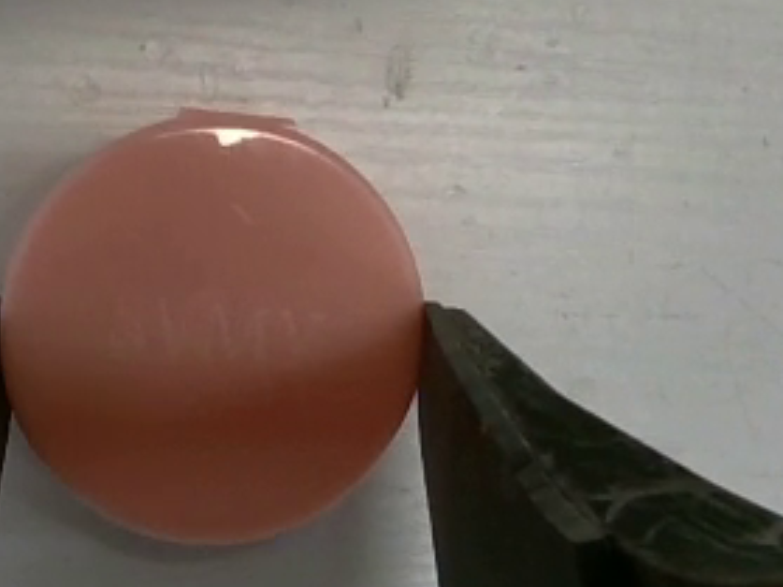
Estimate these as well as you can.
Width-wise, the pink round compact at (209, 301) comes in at 5.4 centimeters.
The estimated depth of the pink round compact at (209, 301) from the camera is 13.9 centimeters.
